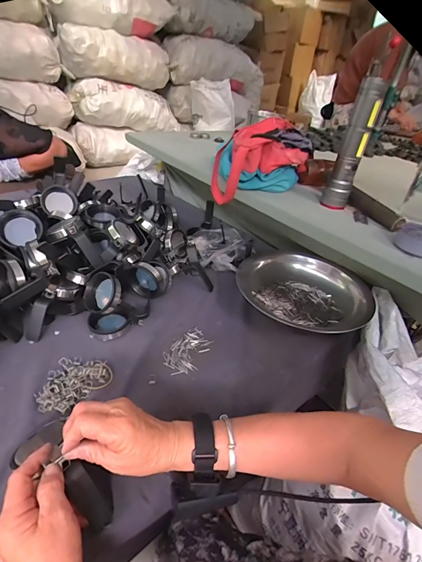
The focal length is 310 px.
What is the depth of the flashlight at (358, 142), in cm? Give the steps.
Edges: (377, 76), (329, 209)
Actual size: about 26.0 cm
Apparent size = sqrt((377 - 329)^2 + (209 - 76)^2) = 141 px
Depth = focal length * actual size / apparent size = 310 * 26.0 / 141 = 57.2 cm
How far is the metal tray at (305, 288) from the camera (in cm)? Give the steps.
Edges: (236, 271), (373, 313)
Actual size: about 30.2 cm
Apparent size = sqrt((373 - 236)^2 + (313 - 271)^2) = 143 px
Depth = focal length * actual size / apparent size = 310 * 30.2 / 143 = 65.5 cm
